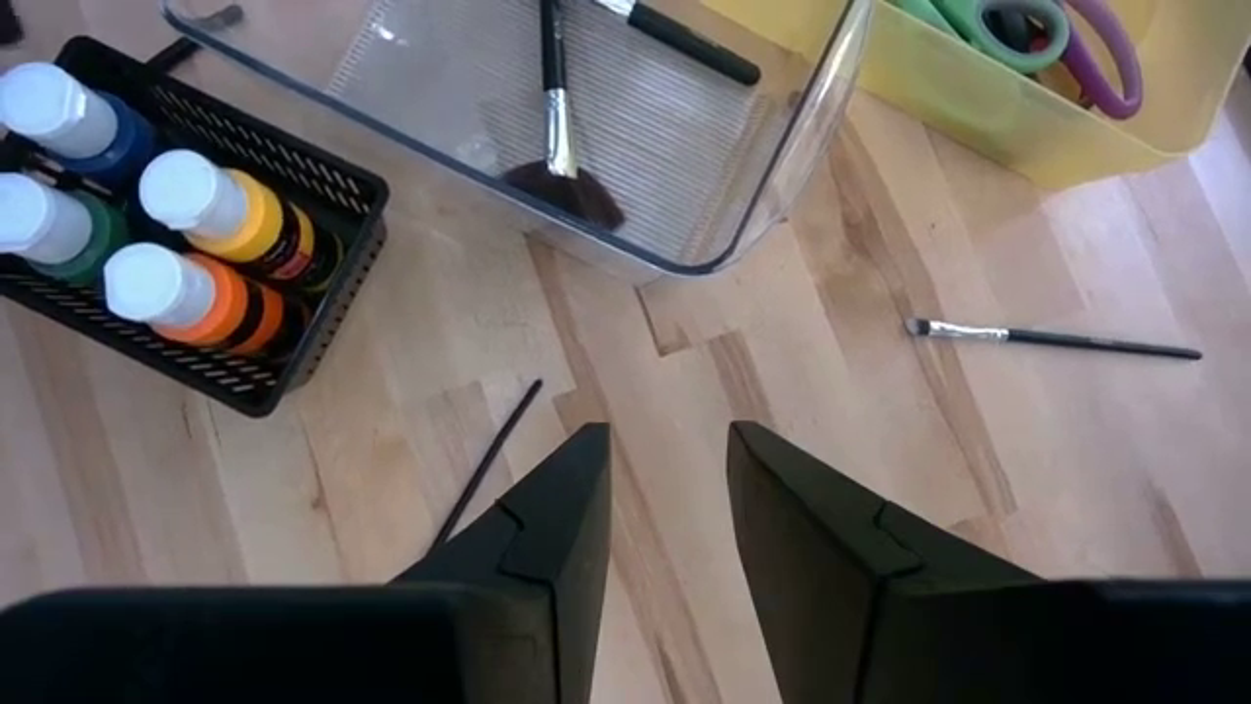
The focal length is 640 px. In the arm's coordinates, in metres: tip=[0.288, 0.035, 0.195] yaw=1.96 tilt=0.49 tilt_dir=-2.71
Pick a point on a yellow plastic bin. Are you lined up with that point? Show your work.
Yellow plastic bin: pixel (939, 98)
Where the gripper would land: (655, 442)
Offset right in the picture ≈ 0.138 m
Offset up in the picture ≈ 0.168 m
Picture right, in the arm's axes = (cos(yaw), sin(yaw)) = (cos(1.96), sin(1.96)) = (-0.379, 0.925)
Picture up, in the arm's axes = (-sin(yaw), cos(yaw)) = (-0.925, -0.379)
Move = offset right * picture right + offset up * picture up = 0.138 * (-0.379, 0.925) + 0.168 * (-0.925, -0.379) = (-0.208, 0.064) m
Goal = tip + move = (0.288, 0.035) + (-0.208, 0.064) = (0.080, 0.099) m
Distance to move = sqrt((-0.208)^2 + 0.064^2) = 0.218 m
Lined up (within 0.02 m)? 0.218 >= 0.02, so no
